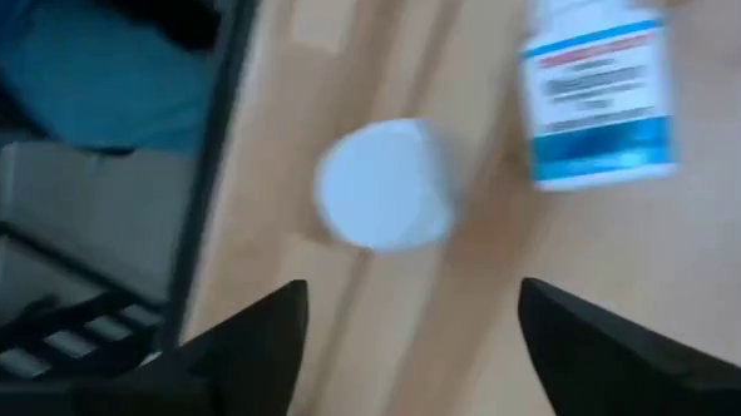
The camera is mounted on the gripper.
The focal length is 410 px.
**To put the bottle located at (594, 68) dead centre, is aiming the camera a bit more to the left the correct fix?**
no

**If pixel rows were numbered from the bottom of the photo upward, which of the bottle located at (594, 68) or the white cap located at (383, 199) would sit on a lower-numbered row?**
the white cap

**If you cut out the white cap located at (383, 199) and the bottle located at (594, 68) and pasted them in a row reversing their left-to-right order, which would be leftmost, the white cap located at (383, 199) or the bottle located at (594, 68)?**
the bottle

